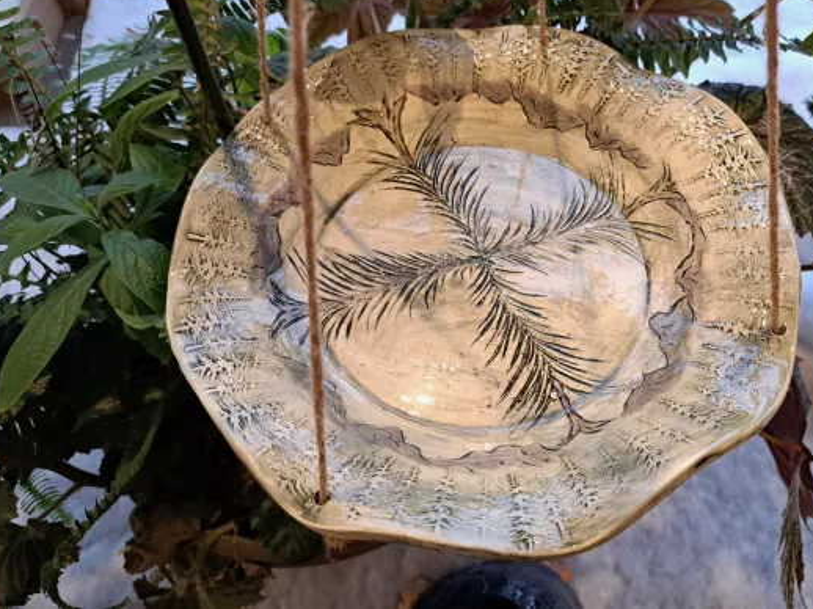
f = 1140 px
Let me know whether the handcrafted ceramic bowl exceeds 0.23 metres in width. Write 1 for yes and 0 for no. 1
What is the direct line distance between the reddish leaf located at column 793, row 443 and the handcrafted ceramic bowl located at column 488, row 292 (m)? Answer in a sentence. As the crow flies, the reddish leaf located at column 793, row 443 to the handcrafted ceramic bowl located at column 488, row 292 is 0.191 metres.
